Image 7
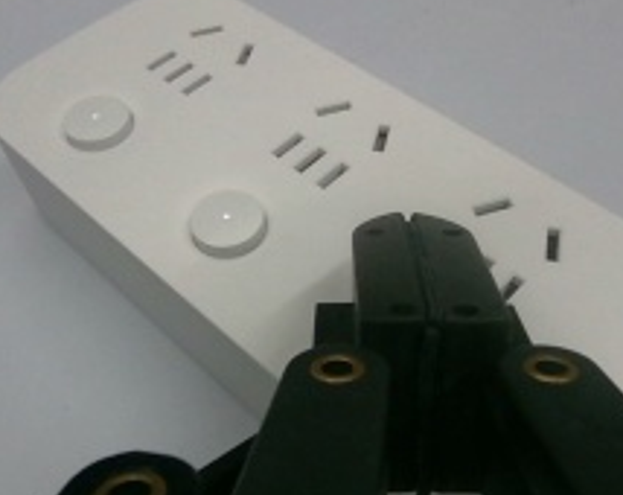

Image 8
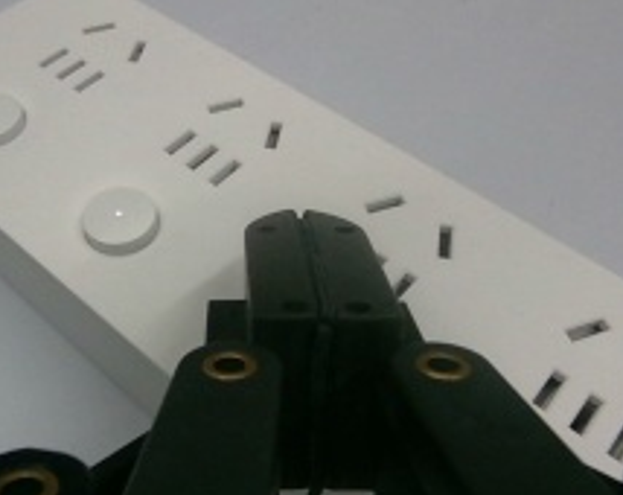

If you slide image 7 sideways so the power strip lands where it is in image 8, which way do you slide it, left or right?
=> Left.
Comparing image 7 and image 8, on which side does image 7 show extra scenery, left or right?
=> Left.
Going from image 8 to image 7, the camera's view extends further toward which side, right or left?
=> Left.
